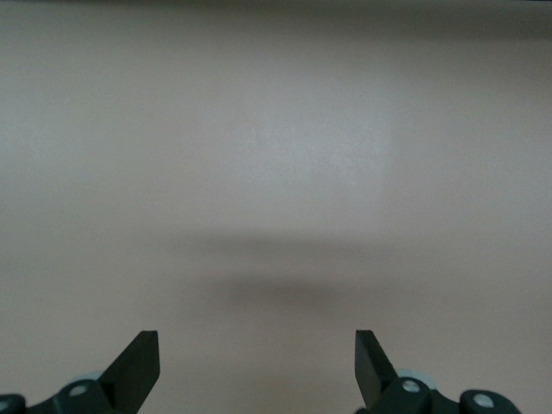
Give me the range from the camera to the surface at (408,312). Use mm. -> Around 520 millimeters
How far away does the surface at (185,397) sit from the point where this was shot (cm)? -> Around 54.6 centimeters
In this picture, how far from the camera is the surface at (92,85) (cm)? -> Around 52.0 centimeters
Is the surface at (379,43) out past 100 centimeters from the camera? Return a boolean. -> False
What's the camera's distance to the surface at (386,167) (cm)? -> Around 50.6 centimeters
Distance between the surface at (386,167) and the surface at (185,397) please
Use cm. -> Around 49.0 centimeters
